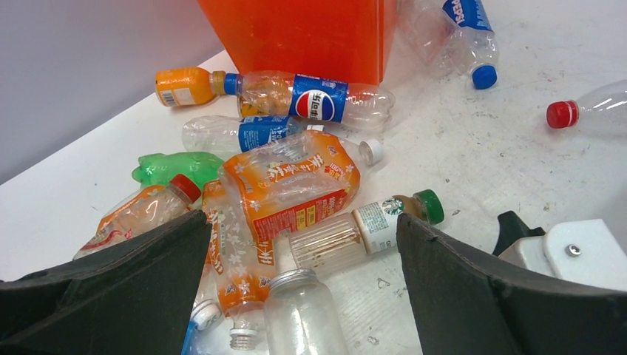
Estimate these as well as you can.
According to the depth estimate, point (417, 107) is 47.1 centimeters from the camera.
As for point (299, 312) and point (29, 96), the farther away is point (29, 96).
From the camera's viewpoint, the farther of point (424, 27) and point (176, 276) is point (424, 27).
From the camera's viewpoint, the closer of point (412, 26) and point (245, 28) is point (245, 28).
